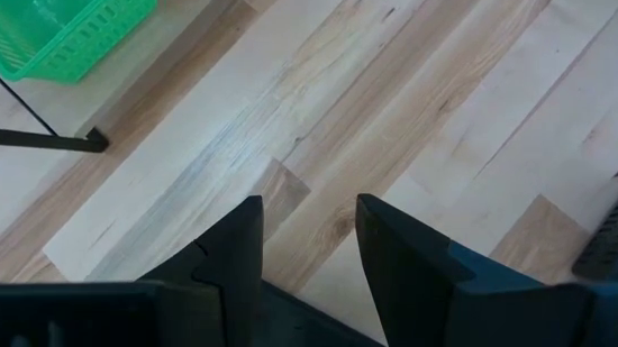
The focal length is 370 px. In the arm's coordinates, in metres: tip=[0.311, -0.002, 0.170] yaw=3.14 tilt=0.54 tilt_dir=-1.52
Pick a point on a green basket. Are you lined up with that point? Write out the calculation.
Green basket: pixel (45, 0)
Spot straight below the gripper: (296, 215)
Offset right in the picture ≈ -0.199 m
Offset up in the picture ≈ 0.169 m
Picture right, in the arm's axes = (cos(yaw), sin(yaw)) = (cos(3.14), sin(3.14)) = (-1.000, 0.002)
Picture up, in the arm's axes = (-sin(yaw), cos(yaw)) = (-0.002, -1.000)
Move = offset right × picture right + offset up × picture up = -0.199 × (-1.000, 0.002) + 0.169 × (-0.002, -1.000) = (0.199, -0.169) m
Target = tip + move = (0.311, -0.002) + (0.199, -0.169) = (0.510, -0.171) m
Distance to move = √(0.199² + (-0.169)²) = 0.261 m
Lined up (within 0.02 m)? 0.261 ≥ 0.02, so no
